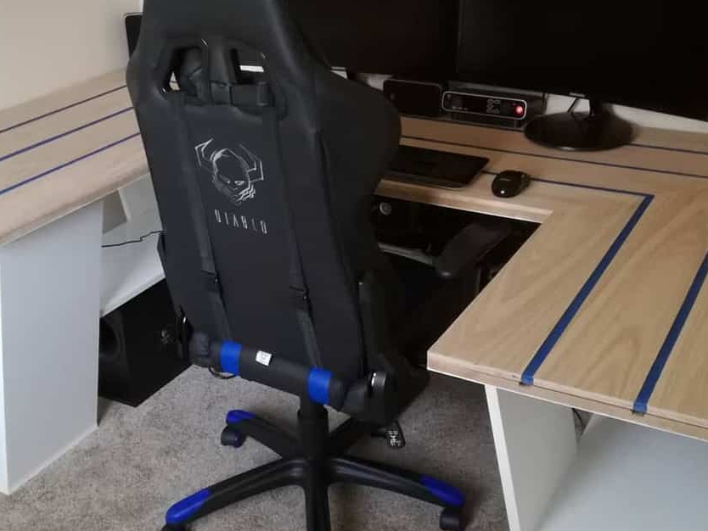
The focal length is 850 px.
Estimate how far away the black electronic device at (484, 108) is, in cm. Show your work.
Endpoints: (441, 101), (527, 113)
True span ≈ 20.6 cm
Apparent span = sqrt((527 - 441)^2 + (113 - 101)^2) = 87 px
Distance from the camera = focal length * true span / apparent span = 850 * 20.6 / 87 = 201.3 cm
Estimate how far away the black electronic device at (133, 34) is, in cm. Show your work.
Endpoints: (133, 13), (130, 55)
True span ≈ 12.2 cm
Apparent span = sqrt((133 - 130)^2 + (55 - 13)^2) = 42 px
Distance from the camera = focal length * true span / apparent span = 850 * 12.2 / 42 = 246.9 cm
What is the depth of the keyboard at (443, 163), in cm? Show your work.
Endpoints: (391, 161), (479, 174)
True span ≈ 18.4 cm
Apparent span = sqrt((479 - 391)^2 + (174 - 161)^2) = 89 px
Distance from the camera = focal length * true span / apparent span = 850 * 18.4 / 89 = 175.7 cm
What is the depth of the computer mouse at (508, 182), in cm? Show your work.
Endpoints: (491, 183), (530, 183)
True span ≈ 7.7 cm
Apparent span = 530 - 491 = 39 px
Distance from the camera = focal length * true span / apparent span = 850 * 7.7 / 39 = 167.8 cm
